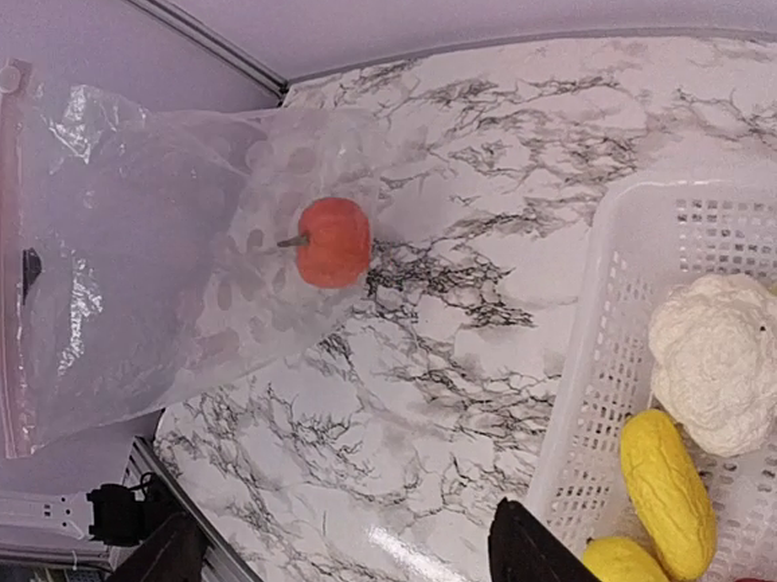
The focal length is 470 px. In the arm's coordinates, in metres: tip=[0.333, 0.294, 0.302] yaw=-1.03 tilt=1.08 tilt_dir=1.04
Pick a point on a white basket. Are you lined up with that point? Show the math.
White basket: at (667, 230)
Spot straight below the gripper: (575, 495)
Offset right in the image: about 0.096 m
Offset up in the image: about 0.154 m
Image right, in the arm's axes = (cos(yaw), sin(yaw)) = (cos(-1.03), sin(-1.03)) = (0.515, -0.857)
Image up, in the arm's axes = (-sin(yaw), cos(yaw)) = (0.857, 0.515)
Move = offset right * image right + offset up * image up = 0.096 * (0.515, -0.857) + 0.154 * (0.857, 0.515) = (0.181, -0.003) m
Goal = tip + move = (0.333, 0.294) + (0.181, -0.003) = (0.514, 0.291) m
Length of the move = sqrt(0.181^2 + (-0.003)^2) = 0.181 m
Lined up (within 0.02 m)? 0.181 >= 0.02, so no
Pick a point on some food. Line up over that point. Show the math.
Food: at (667, 493)
Spot straight below the gripper: (575, 495)
Offset right in the image: about 0.057 m
Offset up in the image: about -0.010 m
Image right, in the arm's axes = (cos(yaw), sin(yaw)) = (cos(-1.03), sin(-1.03)) = (0.515, -0.857)
Image up, in the arm's axes = (-sin(yaw), cos(yaw)) = (0.857, 0.515)
Move = offset right * image right + offset up * image up = 0.057 * (0.515, -0.857) + (-0.010) * (0.857, 0.515) = (0.021, -0.054) m
Goal = tip + move = (0.333, 0.294) + (0.021, -0.054) = (0.354, 0.240) m
Length of the move = sqrt(0.021^2 + (-0.054)^2) = 0.058 m
Lined up already (within 0.02 m)? 0.058 >= 0.02, so no
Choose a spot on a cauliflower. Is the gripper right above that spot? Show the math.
Cauliflower: at (713, 332)
Spot straight below the gripper: (575, 495)
Offset right in the image: about 0.102 m
Offset up in the image: about 0.075 m
Image right, in the arm's axes = (cos(yaw), sin(yaw)) = (cos(-1.03), sin(-1.03)) = (0.515, -0.857)
Image up, in the arm's axes = (-sin(yaw), cos(yaw)) = (0.857, 0.515)
Move = offset right * image right + offset up * image up = 0.102 * (0.515, -0.857) + 0.075 * (0.857, 0.515) = (0.117, -0.049) m
Goal = tip + move = (0.333, 0.294) + (0.117, -0.049) = (0.450, 0.245) m
Length of the move = sqrt(0.117^2 + (-0.049)^2) = 0.127 m
Lined up (within 0.02 m)? 0.127 >= 0.02, so no
